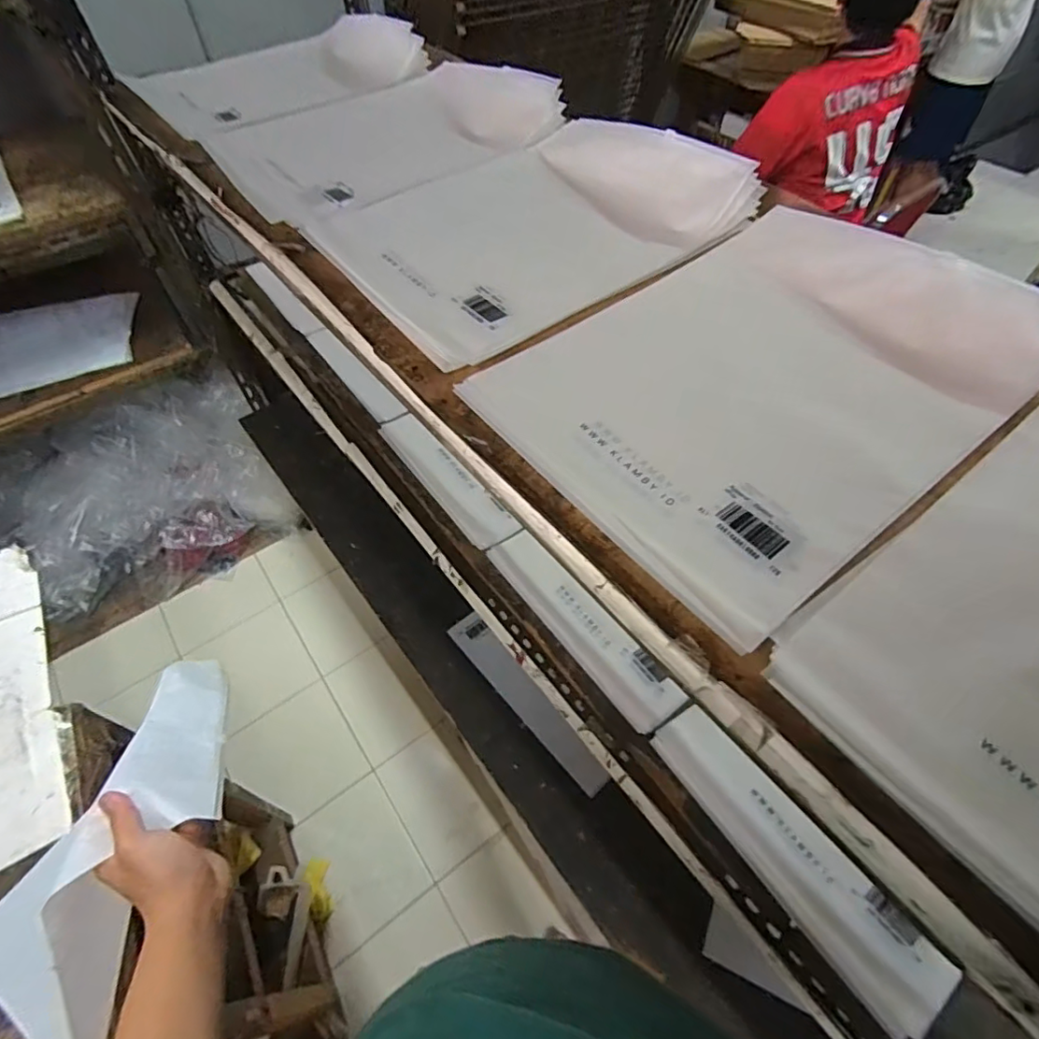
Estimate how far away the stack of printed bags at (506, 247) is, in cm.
60.6
